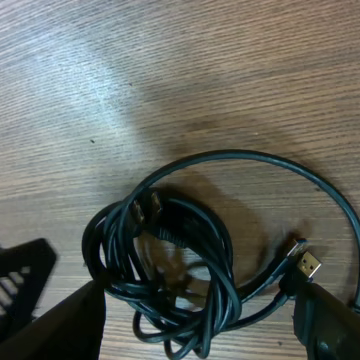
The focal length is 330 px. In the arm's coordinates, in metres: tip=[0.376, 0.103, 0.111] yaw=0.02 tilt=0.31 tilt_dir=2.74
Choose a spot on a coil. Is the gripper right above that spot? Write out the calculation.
Coil: pixel (174, 255)
Where the gripper would land: (260, 179)
Error right in the image: about -0.061 m
Error up in the image: about -0.066 m
Image right, in the arm's axes = (cos(yaw), sin(yaw)) = (cos(0.02), sin(0.02)) = (1.000, 0.020)
Image up, in the arm's axes = (-sin(yaw), cos(yaw)) = (-0.020, 1.000)
Move = error right * image right + error up * image up = -0.061 * (1.000, 0.020) + (-0.066) * (-0.020, 1.000) = (-0.060, -0.067) m
New position = tip + move = (0.376, 0.103) + (-0.060, -0.067) = (0.316, 0.036) m
Length of the move = sqrt((-0.060)^2 + (-0.067)^2) = 0.090 m
Lined up (within 0.02 m)? 0.090 >= 0.02, so no
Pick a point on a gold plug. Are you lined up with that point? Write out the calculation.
Gold plug: pixel (309, 265)
Where the gripper would land: (260, 179)
Error right in the image: about 0.034 m
Error up in the image: about -0.052 m
Image right, in the arm's axes = (cos(yaw), sin(yaw)) = (cos(0.02), sin(0.02)) = (1.000, 0.020)
Image up, in the arm's axes = (-sin(yaw), cos(yaw)) = (-0.020, 1.000)
Move = error right * image right + error up * image up = 0.034 * (1.000, 0.020) + (-0.052) * (-0.020, 1.000) = (0.035, -0.051) m
New position = tip + move = (0.376, 0.103) + (0.035, -0.051) = (0.411, 0.052) m
Length of the move = sqrt(0.035^2 + (-0.051)^2) = 0.062 m
Lined up (within 0.02 m)? 0.062 >= 0.02, so no
